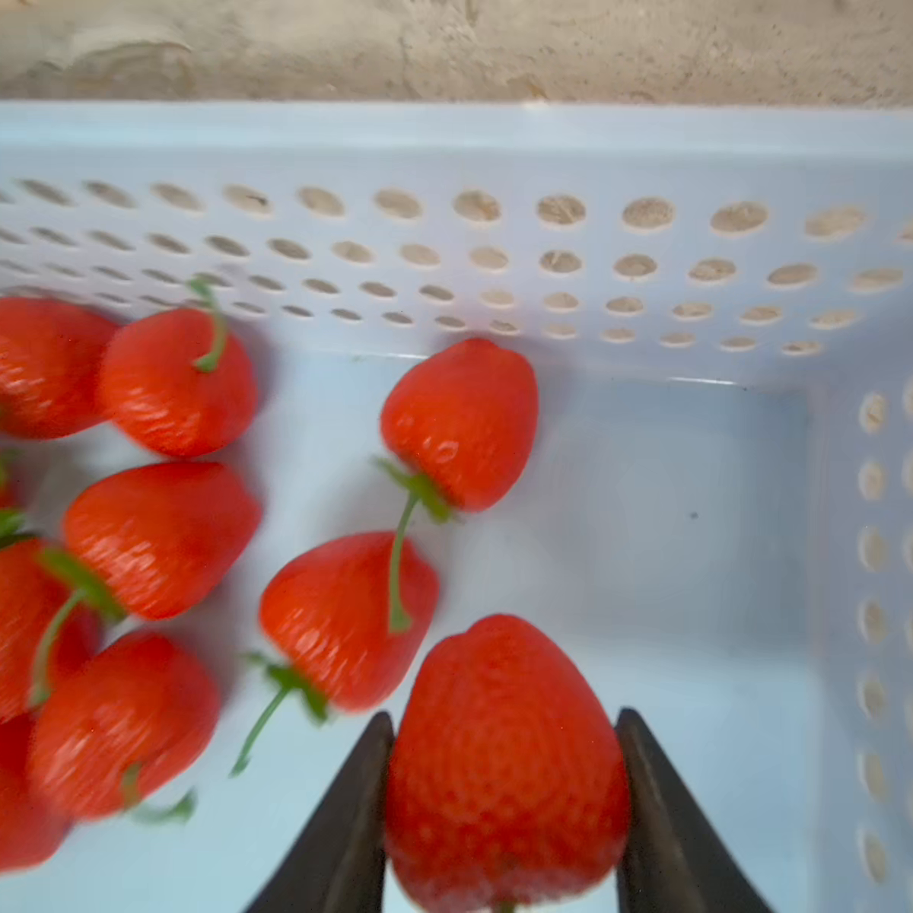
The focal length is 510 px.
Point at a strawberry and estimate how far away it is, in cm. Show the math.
Location: (504, 774)
Endpoints: (388, 768), (621, 756)
Size in the image = sqrt((621 - 388)**2 + (768 - 756)**2) = 233 px
Actual size ~ 3.6 cm
Depth = focal length * actual size / size in the image = 510 * 3.6 / 233 = 7.9 cm
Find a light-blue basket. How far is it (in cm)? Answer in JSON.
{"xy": [880, 527], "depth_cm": 12.1}
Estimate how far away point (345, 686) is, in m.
0.118
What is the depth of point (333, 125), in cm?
8.6
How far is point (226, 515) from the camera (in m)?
0.145
